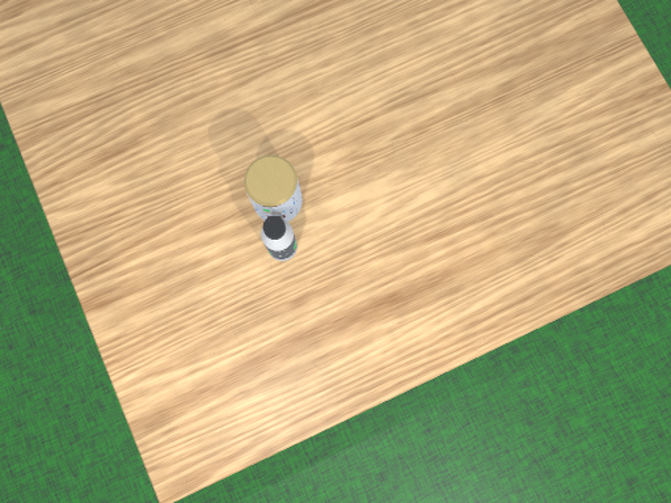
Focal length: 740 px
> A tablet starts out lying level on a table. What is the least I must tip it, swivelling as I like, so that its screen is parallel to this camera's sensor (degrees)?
about 12°
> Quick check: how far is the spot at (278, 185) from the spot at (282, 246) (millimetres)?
about 85 mm
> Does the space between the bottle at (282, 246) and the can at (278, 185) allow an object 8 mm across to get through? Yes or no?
yes
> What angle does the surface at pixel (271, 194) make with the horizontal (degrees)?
about 0°
